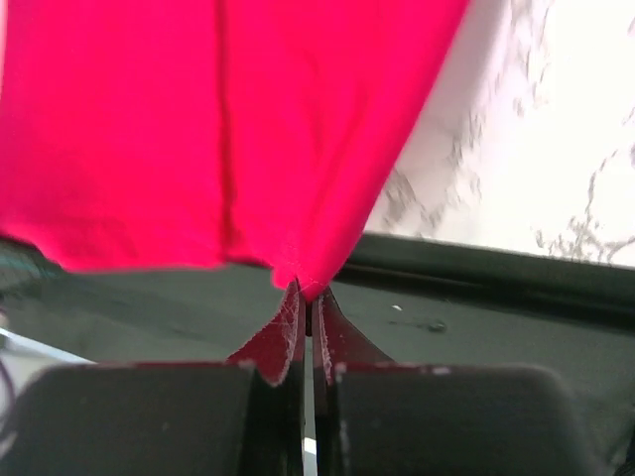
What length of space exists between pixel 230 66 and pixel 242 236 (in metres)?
0.084

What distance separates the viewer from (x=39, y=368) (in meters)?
0.354

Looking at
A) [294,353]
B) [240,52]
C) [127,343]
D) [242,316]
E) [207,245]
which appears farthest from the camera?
[127,343]

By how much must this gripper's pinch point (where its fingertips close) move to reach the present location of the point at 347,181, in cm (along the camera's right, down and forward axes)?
(1.6, -4.5, 1.6)

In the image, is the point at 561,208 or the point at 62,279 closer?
the point at 561,208

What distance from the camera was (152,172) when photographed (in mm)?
209

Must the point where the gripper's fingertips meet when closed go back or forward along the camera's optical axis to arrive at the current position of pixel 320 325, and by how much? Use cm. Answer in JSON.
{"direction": "back", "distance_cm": 4.8}

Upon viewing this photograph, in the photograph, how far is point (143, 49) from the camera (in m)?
0.197

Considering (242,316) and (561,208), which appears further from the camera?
(242,316)

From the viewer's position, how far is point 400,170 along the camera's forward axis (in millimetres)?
171

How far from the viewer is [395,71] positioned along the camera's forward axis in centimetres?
15.1

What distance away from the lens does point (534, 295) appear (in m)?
0.167

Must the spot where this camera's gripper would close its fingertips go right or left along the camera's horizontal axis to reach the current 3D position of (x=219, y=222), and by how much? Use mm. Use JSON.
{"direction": "left", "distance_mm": 49}

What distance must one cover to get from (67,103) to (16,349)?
273 mm

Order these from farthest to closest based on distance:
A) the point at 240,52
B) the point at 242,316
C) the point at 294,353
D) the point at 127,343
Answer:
the point at 127,343
the point at 242,316
the point at 240,52
the point at 294,353

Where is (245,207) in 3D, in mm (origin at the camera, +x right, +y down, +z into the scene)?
(-36, -16, 201)

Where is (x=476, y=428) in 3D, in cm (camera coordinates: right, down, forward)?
(1.3, 1.5, 3.1)

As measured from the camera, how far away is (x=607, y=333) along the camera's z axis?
0.158 meters

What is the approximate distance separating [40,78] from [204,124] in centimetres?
10.6

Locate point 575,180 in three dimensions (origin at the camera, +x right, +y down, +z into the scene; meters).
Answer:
(0.098, -0.022, 0.145)

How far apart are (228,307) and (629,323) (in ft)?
0.653

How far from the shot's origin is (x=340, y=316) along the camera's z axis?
0.356ft

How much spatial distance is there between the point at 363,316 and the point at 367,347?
4.62 inches

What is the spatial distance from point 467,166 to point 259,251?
0.362ft

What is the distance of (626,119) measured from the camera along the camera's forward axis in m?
0.133

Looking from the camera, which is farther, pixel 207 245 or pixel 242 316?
pixel 242 316

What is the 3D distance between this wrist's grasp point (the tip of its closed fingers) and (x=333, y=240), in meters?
0.030
